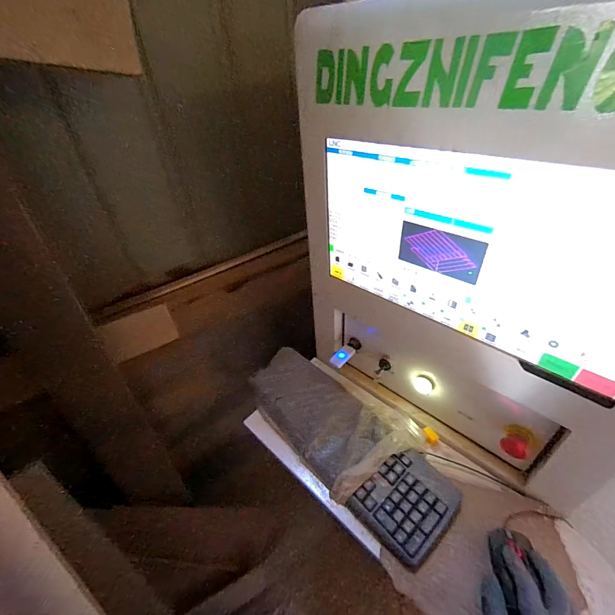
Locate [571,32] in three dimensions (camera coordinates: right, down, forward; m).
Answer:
(0.209, -0.219, 0.250)

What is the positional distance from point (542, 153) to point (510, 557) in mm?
521

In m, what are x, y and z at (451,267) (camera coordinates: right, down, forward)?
(0.199, -0.055, 0.434)

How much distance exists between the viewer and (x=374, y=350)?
2.297 ft

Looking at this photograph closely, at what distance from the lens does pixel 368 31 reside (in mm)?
350

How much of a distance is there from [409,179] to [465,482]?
1.706 ft

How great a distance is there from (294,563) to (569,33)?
63.66 inches

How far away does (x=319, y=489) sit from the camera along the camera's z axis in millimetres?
569

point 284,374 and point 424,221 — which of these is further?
point 284,374

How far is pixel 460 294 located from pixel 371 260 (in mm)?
152

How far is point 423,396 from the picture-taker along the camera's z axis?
644 mm

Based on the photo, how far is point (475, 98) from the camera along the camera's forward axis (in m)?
0.32

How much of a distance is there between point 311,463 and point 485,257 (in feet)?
1.52

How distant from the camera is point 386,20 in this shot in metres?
0.34

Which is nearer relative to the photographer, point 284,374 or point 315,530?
point 284,374

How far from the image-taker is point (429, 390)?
60.6 cm

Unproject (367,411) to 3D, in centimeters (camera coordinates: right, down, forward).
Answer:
(12.6, 21.6, 65.6)

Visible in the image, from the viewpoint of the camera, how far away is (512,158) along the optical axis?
1.056 ft

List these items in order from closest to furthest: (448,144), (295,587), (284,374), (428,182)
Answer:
(448,144)
(428,182)
(284,374)
(295,587)

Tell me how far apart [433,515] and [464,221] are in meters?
0.45

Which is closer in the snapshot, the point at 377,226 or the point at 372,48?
the point at 372,48

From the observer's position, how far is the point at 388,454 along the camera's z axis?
582mm

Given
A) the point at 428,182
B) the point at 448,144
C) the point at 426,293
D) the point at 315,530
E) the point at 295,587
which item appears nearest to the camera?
the point at 448,144
